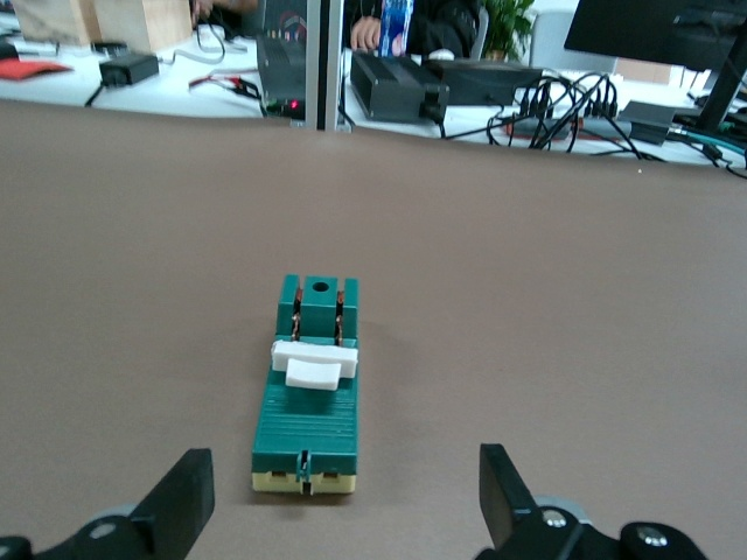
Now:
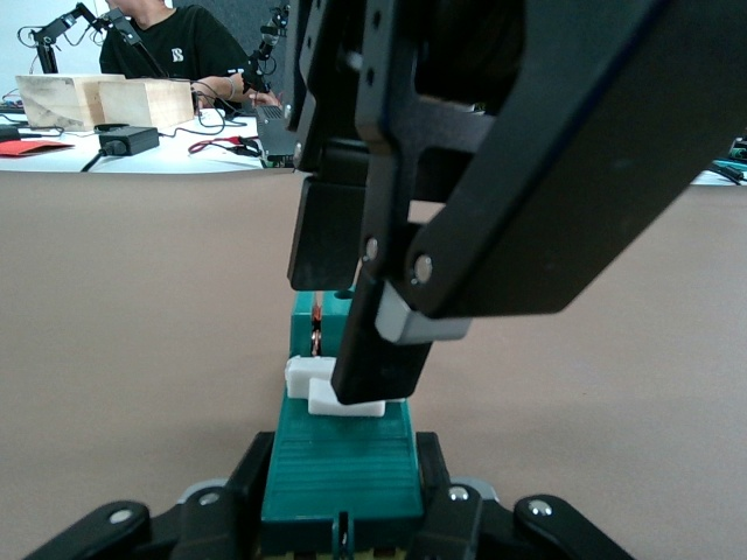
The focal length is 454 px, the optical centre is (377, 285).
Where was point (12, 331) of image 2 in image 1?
[50, 283]
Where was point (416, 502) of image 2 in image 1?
[354, 446]
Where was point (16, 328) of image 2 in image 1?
[53, 281]
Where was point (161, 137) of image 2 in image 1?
[160, 63]
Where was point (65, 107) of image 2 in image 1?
[60, 20]
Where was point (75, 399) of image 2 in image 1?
[109, 348]
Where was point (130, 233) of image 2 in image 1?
[138, 187]
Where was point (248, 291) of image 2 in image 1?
[243, 256]
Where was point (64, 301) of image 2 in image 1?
[89, 257]
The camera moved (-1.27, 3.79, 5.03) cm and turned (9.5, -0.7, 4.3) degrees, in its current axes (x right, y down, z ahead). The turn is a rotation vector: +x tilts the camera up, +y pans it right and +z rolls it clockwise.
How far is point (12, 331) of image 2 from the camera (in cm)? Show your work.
Same point in image 1: (50, 283)
Lens distortion: small
With the camera's turn undone = (50, 283) rotated by (-9.5, 0.7, -4.3) degrees = (56, 383)
Parallax in y = 383 - 331 = 52 px
Pixels from centre = 383 - 285 = 98 px
Depth = (focal length * move down - pixels from centre * move ahead) / parallax = (454 * 3.79 - 98 * 5.03) / 52 = (1720.66 - 492.94) / 52 = 1227.72 / 52 = 23.6 cm
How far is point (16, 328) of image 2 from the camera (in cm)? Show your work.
Same point in image 1: (53, 281)
Lens distortion: small
With the camera's turn undone = (53, 281) rotated by (-9.5, 0.7, -4.3) degrees = (59, 381)
Parallax in y = 381 - 328 = 53 px
Pixels from centre = 381 - 285 = 96 px
Depth = (focal length * move down - pixels from centre * move ahead) / parallax = (454 * 3.79 - 96 * 5.03) / 53 = (1720.66 - 482.88) / 53 = 1237.78 / 53 = 23.4 cm
